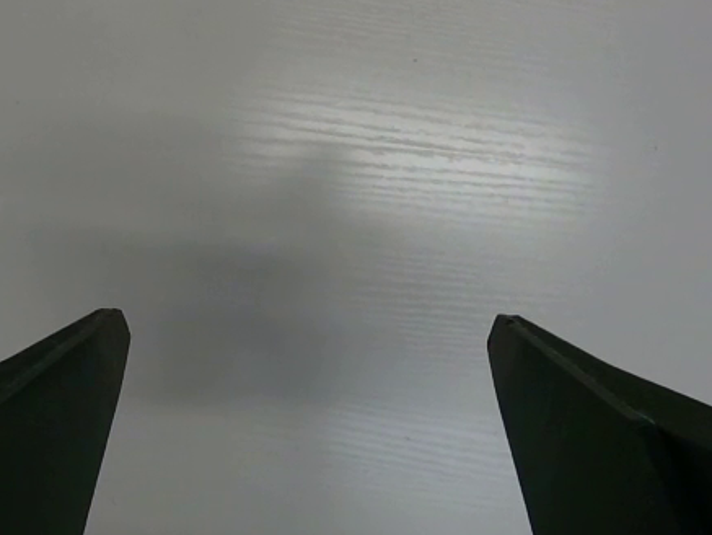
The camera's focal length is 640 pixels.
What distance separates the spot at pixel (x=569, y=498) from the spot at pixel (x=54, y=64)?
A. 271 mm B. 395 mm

A

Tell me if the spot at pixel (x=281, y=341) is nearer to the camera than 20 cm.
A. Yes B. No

B

